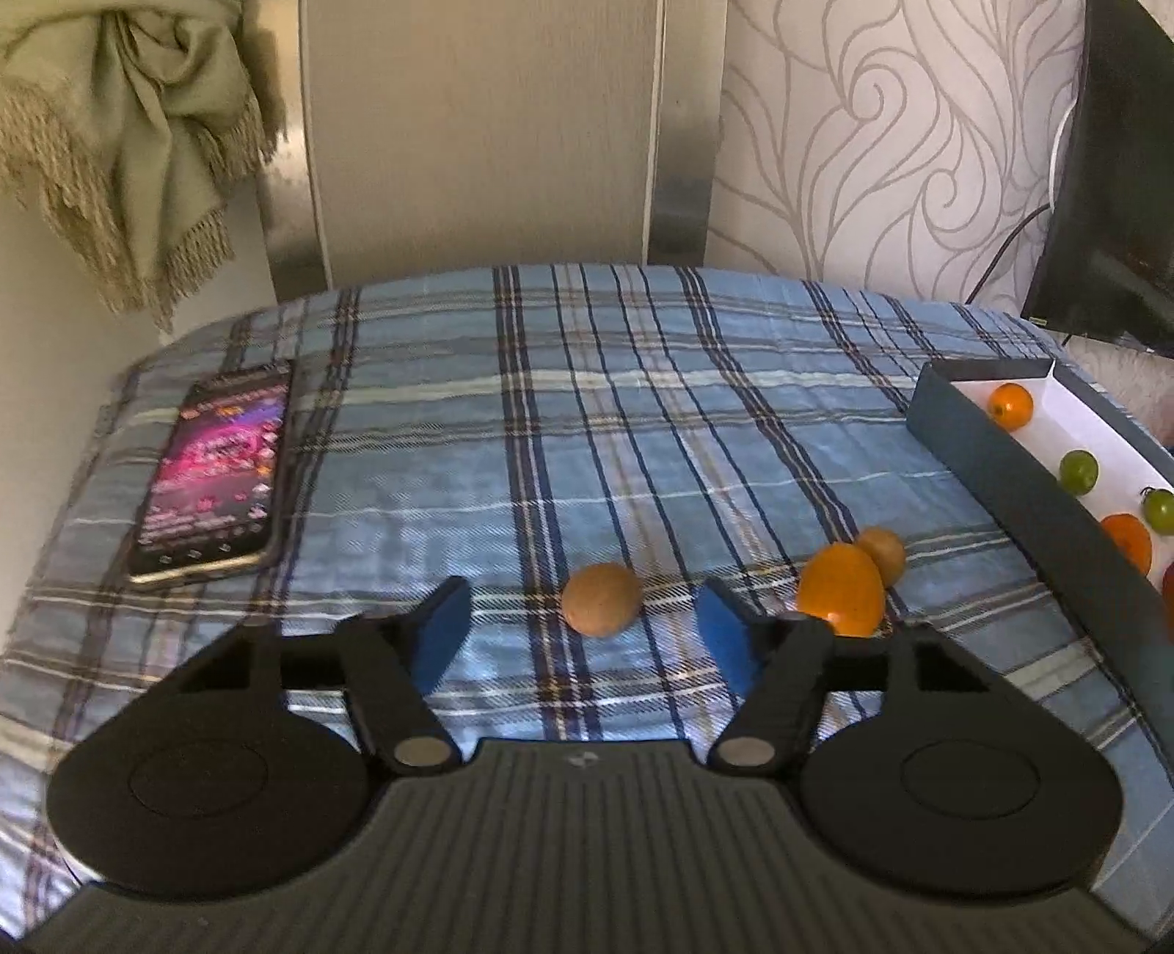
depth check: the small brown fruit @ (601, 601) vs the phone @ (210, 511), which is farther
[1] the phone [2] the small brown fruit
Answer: [1] the phone
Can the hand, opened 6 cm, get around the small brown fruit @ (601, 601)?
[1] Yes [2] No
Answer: [1] Yes
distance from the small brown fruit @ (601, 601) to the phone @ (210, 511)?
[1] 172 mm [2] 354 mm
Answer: [1] 172 mm
